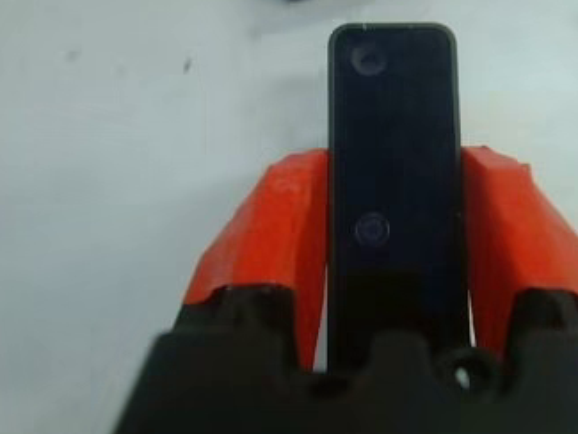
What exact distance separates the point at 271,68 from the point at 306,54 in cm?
1.1

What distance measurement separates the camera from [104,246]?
143mm

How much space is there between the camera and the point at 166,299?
0.137 m

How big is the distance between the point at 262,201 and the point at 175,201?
5.1cm

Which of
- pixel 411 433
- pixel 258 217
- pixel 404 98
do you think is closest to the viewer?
pixel 411 433

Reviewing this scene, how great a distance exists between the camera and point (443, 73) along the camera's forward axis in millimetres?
113

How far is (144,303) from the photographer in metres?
0.138

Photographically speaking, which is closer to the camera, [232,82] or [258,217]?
[258,217]

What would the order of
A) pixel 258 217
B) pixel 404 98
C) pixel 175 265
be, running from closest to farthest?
pixel 258 217 → pixel 404 98 → pixel 175 265

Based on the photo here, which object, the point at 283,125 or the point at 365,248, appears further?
the point at 283,125

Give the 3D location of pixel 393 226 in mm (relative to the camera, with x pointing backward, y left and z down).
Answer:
(-109, -22, 2)

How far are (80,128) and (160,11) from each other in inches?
1.54

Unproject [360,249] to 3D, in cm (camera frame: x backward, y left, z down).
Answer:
(-10.9, -1.5, 0.7)

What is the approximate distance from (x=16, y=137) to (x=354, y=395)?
0.429ft

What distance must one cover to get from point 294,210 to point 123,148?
71 mm

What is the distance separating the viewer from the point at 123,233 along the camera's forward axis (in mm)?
143

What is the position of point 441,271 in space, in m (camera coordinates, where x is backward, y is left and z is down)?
(-0.105, -0.031, 0.011)

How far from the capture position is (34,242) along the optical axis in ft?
0.478

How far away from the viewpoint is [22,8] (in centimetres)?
16.3

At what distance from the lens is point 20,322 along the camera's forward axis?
141 millimetres

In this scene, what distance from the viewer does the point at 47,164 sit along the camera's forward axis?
0.493ft

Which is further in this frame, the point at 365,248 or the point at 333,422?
the point at 365,248

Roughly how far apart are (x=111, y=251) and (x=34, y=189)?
0.026m
